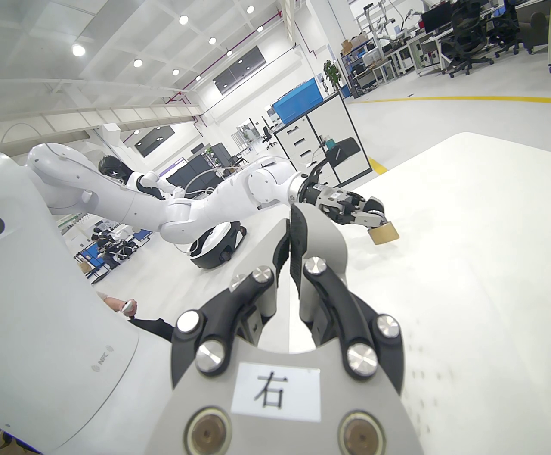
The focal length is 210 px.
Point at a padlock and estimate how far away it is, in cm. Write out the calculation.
Pixel: (383, 233)
Endpoints: (372, 239), (395, 229)
Size in the image = sqrt((395 - 372)^2 + (239 - 229)^2) = 25 px
Real size: about 4.8 cm
Depth = focal length * real size / size in the image = 210 * 4.8 / 25 = 40.3 cm
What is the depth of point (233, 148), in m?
6.694
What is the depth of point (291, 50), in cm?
610.1
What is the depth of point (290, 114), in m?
2.137
